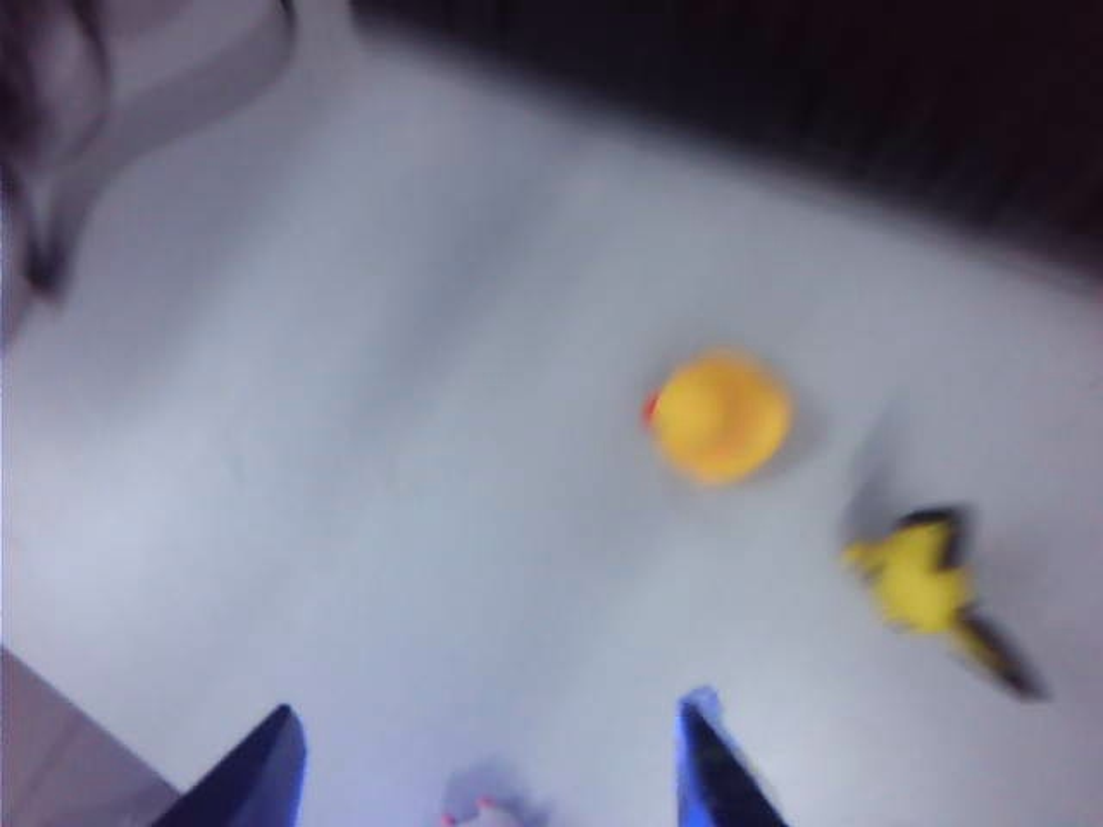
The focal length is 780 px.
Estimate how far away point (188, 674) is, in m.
0.33
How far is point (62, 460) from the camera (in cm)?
34.4
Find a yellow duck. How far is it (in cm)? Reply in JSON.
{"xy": [721, 416], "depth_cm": 27.7}
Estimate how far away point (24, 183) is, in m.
0.36
